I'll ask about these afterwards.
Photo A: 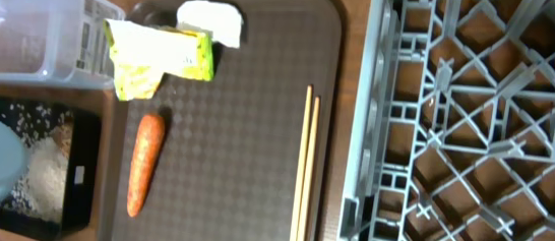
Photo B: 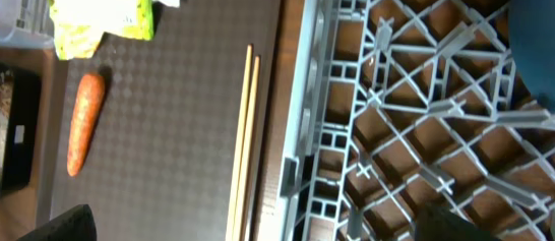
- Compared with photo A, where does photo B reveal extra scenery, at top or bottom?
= bottom
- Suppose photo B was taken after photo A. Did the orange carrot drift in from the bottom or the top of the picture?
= the bottom
